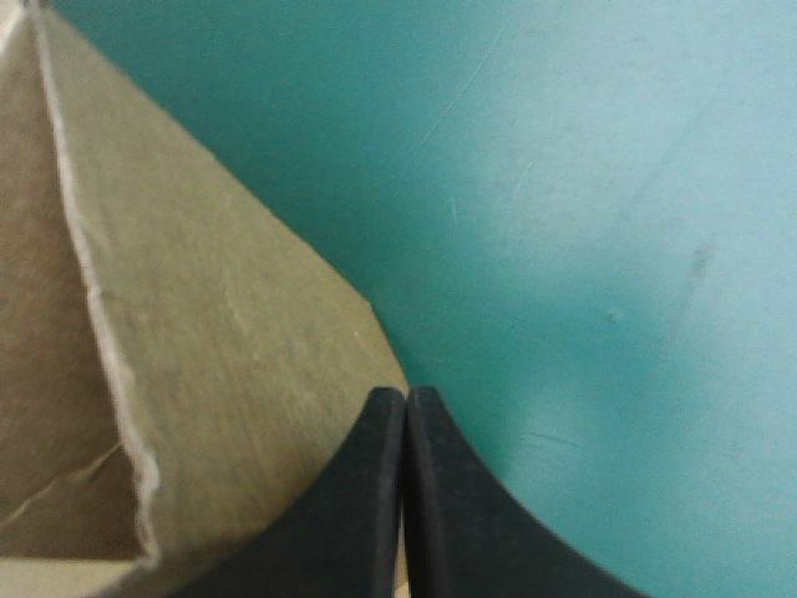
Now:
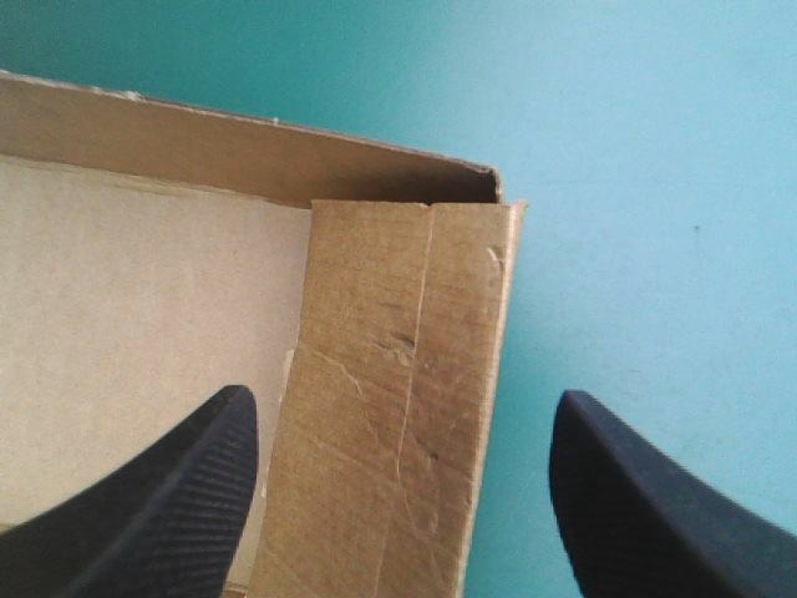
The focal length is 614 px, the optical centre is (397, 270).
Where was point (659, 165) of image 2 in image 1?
out of view
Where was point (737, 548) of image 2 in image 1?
on the gripper
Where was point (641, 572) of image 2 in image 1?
on the gripper
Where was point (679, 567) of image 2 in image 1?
on the gripper
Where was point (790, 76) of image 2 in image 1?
out of view
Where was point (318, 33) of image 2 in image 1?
out of view
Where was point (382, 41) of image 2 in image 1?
out of view
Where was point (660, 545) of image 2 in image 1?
on the gripper
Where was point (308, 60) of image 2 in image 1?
out of view
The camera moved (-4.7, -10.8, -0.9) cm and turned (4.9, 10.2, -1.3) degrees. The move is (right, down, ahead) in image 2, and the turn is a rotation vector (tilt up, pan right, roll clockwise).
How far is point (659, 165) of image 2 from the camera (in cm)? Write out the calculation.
Match in image 1: out of view, so can't triangulate
Depth ≈ 26.4 cm
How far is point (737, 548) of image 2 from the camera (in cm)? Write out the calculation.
Match in image 1: it moves with the camera, so can't triangulate
Depth ≈ 7.0 cm
